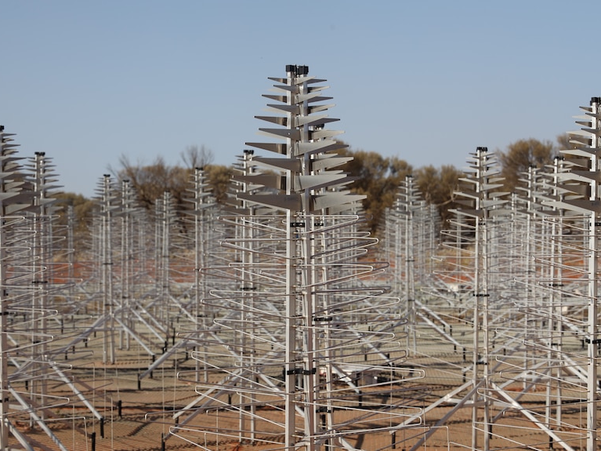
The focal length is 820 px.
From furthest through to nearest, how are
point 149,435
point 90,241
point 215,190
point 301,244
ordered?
point 215,190 → point 90,241 → point 149,435 → point 301,244

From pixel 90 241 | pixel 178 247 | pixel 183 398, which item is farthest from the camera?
pixel 90 241

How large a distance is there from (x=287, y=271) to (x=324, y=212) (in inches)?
117

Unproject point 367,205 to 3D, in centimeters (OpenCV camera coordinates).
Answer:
(395, -115, 4799)

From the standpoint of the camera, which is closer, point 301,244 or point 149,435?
point 301,244

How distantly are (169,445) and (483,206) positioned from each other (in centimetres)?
587

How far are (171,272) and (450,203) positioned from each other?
19804 mm

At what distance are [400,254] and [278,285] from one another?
1620cm

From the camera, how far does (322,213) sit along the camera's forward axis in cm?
1009

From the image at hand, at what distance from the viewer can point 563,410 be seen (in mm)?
14728

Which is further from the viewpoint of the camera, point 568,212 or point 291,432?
point 568,212

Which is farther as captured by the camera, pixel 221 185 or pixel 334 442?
pixel 221 185

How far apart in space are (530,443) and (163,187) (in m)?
36.4

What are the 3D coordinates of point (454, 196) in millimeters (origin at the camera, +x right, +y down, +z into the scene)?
(8569, -1610, 45425)

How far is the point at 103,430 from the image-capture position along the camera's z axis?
42.2ft

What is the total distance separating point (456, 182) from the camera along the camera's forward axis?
1809 inches

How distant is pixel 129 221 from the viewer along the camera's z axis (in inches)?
842

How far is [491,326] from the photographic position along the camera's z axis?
10.7 meters

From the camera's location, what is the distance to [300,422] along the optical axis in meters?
12.7

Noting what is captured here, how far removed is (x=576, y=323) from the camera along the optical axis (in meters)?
9.28

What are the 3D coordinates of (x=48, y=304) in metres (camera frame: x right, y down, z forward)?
(-4.85, 1.53, 15.78)

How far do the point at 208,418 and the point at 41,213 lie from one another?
17.1 ft

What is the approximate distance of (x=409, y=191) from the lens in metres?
20.8
